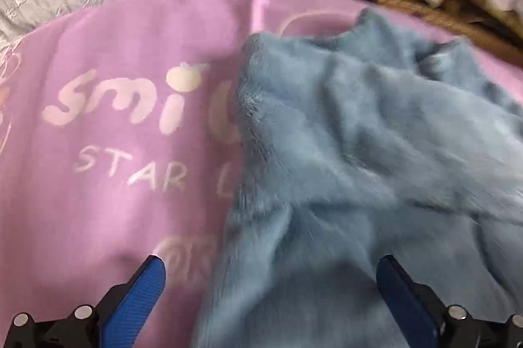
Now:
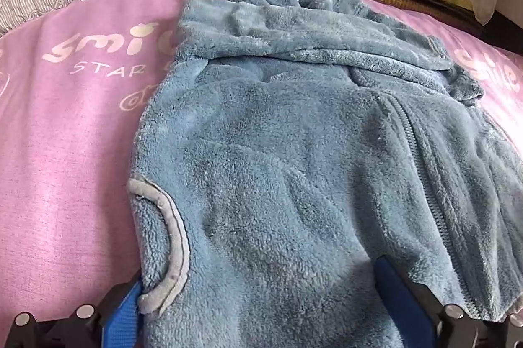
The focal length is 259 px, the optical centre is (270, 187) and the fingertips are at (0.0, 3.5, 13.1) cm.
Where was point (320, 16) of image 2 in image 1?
[448, 103]
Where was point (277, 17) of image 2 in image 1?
[393, 101]
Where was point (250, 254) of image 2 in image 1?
out of view
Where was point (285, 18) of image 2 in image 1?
[403, 102]
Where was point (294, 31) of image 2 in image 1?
[421, 146]
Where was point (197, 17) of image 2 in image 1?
[272, 84]
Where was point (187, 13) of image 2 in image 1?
[256, 72]
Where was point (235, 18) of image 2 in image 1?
[332, 94]
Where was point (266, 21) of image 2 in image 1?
[378, 107]
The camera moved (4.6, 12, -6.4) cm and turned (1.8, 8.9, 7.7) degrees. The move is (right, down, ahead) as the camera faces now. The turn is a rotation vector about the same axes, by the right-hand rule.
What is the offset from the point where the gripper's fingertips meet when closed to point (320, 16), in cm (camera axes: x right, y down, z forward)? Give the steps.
Same point in image 1: (448, 103)
Lens distortion: too large to triangulate
Depth ~ 25.0 cm
Right of the camera ~ 5.9 cm
Down from the camera ~ -20.0 cm
From the fingertips = (right, down, depth) - fingertips = (5.9, -20.0, 25.0) - (0.0, 3.5, 13.1) = (5.9, -23.5, 11.9) cm
Between the fingers? no
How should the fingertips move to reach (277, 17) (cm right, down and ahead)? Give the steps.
Same point in image 1: (393, 101)
Lens distortion: too large to triangulate
Depth ~ 24.1 cm
Right of the camera ~ 0.8 cm
Down from the camera ~ -18.7 cm
From the fingertips = (right, down, depth) - fingertips = (0.8, -18.7, 24.1) - (0.0, 3.5, 13.1) = (0.8, -22.2, 11.0) cm
Between the fingers? no
